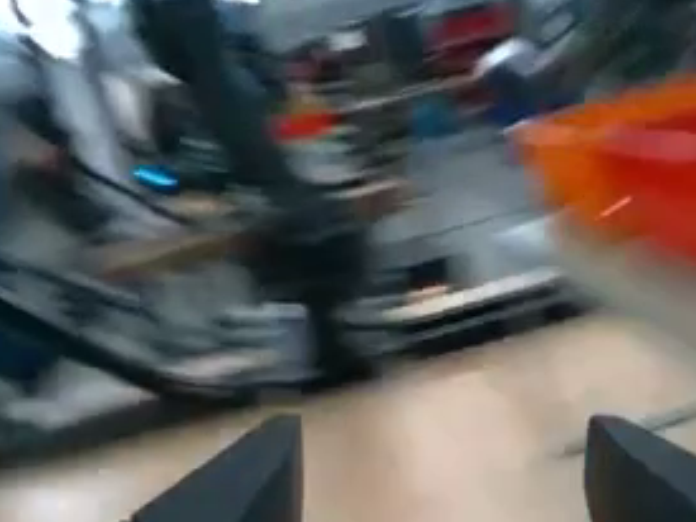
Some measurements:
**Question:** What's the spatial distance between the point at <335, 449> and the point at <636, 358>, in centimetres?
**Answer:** 26.1 cm

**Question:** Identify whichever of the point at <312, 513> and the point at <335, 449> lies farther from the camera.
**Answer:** the point at <335, 449>

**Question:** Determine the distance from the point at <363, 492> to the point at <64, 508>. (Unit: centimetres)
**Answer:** 23.5 cm

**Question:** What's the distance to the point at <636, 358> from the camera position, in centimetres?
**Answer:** 67.0 cm

